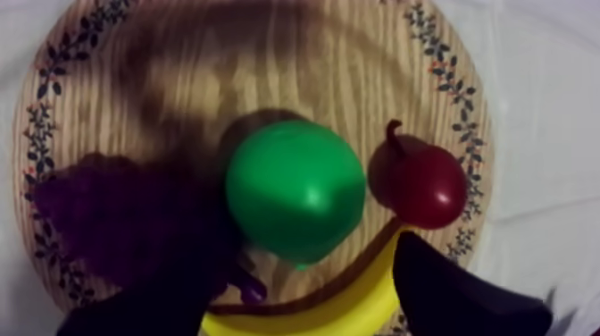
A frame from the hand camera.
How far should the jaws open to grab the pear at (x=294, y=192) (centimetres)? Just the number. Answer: 6.6
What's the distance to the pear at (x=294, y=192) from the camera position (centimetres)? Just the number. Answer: 14.7
